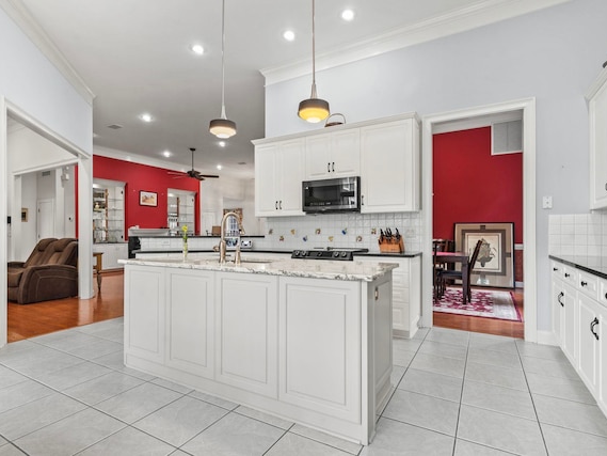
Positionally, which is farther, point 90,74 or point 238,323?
point 90,74

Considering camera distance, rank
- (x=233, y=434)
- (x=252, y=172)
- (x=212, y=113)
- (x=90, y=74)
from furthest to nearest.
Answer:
(x=252, y=172), (x=212, y=113), (x=90, y=74), (x=233, y=434)

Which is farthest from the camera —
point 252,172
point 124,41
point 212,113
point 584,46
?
point 252,172

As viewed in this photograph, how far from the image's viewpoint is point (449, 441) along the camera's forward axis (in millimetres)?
1724

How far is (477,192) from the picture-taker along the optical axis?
22.3 feet

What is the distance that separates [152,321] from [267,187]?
2.47 meters

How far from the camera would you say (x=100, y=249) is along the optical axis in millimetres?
8428

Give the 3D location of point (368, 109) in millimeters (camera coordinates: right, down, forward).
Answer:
(781, -1424, 4128)

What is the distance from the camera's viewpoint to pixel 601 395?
1.85m

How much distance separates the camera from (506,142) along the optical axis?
6557mm

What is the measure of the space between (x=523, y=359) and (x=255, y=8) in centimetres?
403

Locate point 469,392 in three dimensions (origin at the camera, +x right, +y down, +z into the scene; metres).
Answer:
(1.09, 1.08, 2.26)

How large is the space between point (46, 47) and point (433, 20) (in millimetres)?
4415

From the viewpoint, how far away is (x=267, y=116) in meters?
4.85

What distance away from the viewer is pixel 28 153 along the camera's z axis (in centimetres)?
652

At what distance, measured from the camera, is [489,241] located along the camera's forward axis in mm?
6646

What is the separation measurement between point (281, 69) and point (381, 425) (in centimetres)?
431

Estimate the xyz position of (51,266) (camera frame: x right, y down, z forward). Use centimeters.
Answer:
(-403, 62, 541)

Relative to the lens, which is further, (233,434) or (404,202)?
(404,202)

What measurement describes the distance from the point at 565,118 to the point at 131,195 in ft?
30.7

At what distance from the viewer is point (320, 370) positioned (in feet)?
5.93

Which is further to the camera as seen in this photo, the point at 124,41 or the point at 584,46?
the point at 124,41

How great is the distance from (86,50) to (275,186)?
112 inches
